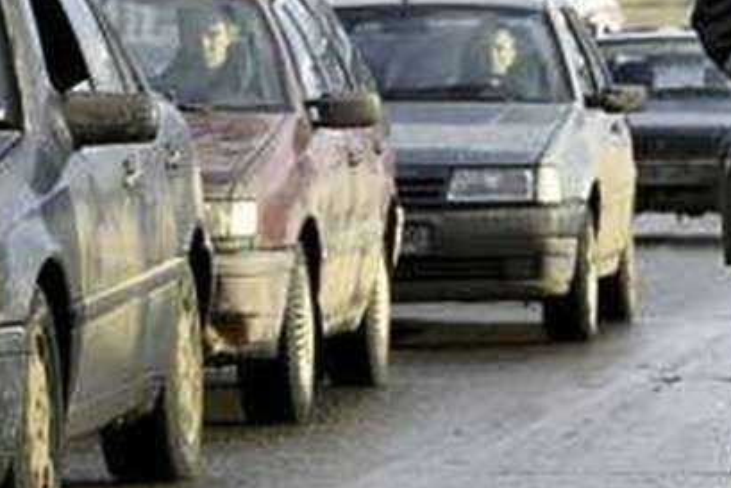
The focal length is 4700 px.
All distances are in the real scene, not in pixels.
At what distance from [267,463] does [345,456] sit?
0.32 metres

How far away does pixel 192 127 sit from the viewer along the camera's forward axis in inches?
616

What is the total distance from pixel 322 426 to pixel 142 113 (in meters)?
3.53

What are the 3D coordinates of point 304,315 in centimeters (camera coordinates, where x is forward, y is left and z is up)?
(1543, 20, -23)

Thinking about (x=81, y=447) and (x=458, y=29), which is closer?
(x=81, y=447)

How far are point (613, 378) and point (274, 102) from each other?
7.23 ft

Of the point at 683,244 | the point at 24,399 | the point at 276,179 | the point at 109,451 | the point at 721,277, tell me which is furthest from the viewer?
the point at 683,244

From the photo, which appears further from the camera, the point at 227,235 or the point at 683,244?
the point at 683,244

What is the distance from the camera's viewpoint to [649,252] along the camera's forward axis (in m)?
31.4

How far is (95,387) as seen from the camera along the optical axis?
1179 centimetres

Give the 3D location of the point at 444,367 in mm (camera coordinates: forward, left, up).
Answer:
(18376, -307, -482)

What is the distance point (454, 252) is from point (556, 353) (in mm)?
701

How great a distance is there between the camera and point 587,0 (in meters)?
68.2

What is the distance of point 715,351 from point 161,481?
6572mm

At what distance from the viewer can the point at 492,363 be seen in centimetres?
1861

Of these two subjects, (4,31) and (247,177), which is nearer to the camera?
(4,31)

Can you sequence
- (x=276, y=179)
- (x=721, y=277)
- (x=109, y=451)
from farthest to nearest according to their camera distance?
1. (x=721, y=277)
2. (x=276, y=179)
3. (x=109, y=451)

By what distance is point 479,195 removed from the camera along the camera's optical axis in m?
19.8

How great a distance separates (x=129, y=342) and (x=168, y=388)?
632 millimetres

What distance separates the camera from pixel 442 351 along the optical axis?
19485mm

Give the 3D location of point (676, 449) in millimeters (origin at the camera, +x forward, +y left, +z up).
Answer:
(13948, -923, -610)

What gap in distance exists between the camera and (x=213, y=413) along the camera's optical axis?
15842 mm

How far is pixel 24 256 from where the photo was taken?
11.0 metres
